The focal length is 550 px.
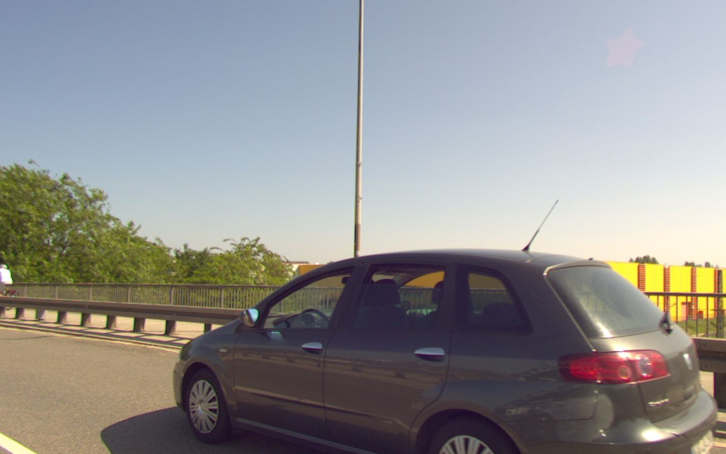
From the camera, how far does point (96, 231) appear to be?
3701cm

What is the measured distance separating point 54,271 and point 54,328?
22496mm

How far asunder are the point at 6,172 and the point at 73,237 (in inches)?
422

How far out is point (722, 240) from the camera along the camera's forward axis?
8.31 feet

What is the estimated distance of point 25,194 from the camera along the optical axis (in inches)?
1353

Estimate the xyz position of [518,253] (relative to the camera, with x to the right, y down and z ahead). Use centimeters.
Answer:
(88, 14, 304)

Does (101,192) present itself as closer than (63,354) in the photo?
No

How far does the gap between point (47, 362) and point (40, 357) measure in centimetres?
88

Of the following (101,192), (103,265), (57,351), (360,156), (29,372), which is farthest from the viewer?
(101,192)

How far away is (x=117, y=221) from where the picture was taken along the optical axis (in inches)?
1514

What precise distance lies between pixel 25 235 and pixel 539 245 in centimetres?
3682

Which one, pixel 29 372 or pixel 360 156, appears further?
pixel 360 156

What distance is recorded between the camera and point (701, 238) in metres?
2.60

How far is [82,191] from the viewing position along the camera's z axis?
3744 centimetres

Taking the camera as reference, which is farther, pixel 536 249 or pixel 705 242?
pixel 536 249

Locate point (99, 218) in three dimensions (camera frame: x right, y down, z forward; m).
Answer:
(-16.69, -0.42, 37.07)

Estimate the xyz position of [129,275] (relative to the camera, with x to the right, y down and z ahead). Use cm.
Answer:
(-1501, 310, 3721)

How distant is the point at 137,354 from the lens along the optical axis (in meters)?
10.4

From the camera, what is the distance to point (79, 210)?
38971 millimetres

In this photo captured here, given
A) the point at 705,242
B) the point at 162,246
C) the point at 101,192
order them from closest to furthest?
the point at 705,242 < the point at 101,192 < the point at 162,246

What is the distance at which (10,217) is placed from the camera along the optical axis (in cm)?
3316

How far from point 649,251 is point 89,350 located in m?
11.2

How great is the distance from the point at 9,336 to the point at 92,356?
5.13 meters
